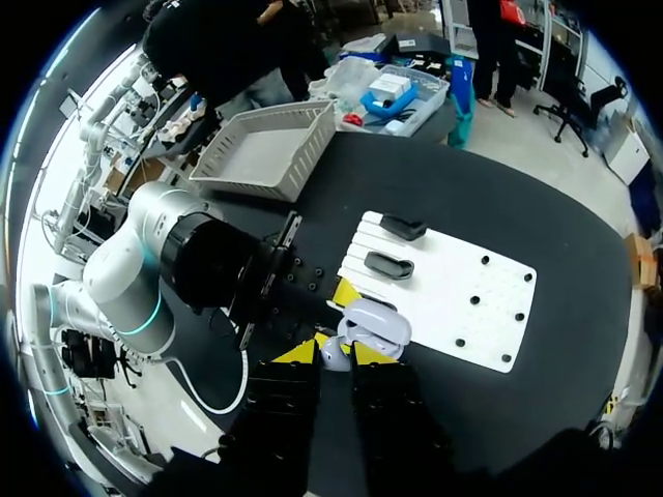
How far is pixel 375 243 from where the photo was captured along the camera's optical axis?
0.32 metres

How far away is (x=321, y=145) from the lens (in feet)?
1.35

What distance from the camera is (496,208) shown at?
0.930 ft

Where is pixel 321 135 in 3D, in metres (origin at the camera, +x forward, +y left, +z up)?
(0.395, 0.030, 0.256)

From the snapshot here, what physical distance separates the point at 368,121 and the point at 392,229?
494mm

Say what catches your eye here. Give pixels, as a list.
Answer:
- small white earbud (334, 353)

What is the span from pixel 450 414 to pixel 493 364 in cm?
9.3

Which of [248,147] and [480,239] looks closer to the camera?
[480,239]

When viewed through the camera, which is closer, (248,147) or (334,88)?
(248,147)

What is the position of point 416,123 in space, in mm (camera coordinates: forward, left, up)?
(505, -230, 390)

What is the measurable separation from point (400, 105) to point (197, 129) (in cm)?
97.2

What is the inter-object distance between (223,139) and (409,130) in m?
0.53

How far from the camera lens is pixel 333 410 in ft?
0.89

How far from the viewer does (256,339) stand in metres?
0.34

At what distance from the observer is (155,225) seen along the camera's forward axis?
182 millimetres

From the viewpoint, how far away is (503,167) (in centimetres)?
29.7

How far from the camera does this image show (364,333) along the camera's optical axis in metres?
0.14

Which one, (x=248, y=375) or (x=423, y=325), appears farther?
(x=248, y=375)
